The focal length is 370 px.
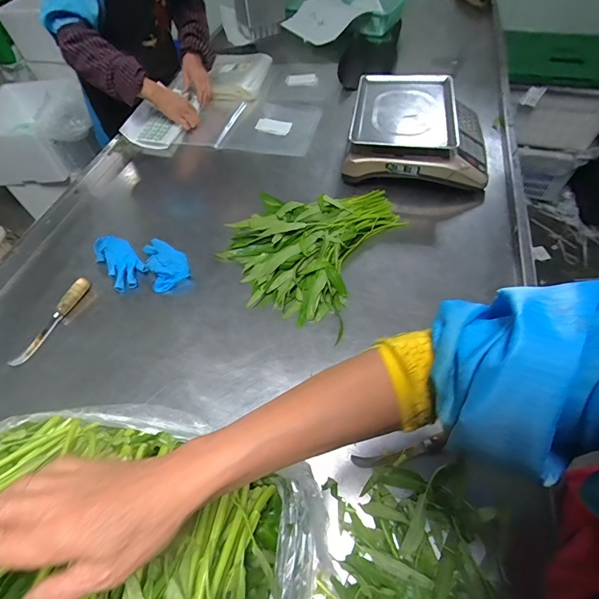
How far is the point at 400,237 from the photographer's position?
0.83 metres

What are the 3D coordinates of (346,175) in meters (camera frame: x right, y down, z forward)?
(0.117, -0.310, 0.914)

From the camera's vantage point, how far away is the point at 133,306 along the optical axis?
76.0 cm

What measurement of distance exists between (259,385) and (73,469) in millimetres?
386

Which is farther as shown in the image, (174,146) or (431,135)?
(174,146)

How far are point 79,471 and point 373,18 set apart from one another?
5.125ft

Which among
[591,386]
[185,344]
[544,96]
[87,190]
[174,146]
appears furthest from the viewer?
[544,96]

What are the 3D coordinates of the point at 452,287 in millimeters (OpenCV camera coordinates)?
(306, -23, 734)

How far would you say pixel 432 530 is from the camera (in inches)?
19.76

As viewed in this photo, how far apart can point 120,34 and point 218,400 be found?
107.7cm

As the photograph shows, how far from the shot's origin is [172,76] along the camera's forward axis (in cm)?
119.1

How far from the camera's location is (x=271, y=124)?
1.09 metres

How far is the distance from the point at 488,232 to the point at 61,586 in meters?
0.89

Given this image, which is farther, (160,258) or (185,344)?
(160,258)

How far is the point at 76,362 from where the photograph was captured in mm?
701

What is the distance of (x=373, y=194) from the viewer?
825 millimetres

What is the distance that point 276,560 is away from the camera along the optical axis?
1.216 ft

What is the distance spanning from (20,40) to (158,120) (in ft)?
4.44

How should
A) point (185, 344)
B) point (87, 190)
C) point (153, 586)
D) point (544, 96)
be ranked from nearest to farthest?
point (153, 586)
point (185, 344)
point (87, 190)
point (544, 96)

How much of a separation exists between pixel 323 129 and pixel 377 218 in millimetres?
413

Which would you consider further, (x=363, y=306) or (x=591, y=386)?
(x=363, y=306)

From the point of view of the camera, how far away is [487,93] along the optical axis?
1.05m

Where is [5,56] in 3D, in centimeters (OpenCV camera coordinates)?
(-149.5, -123.4, 186.7)
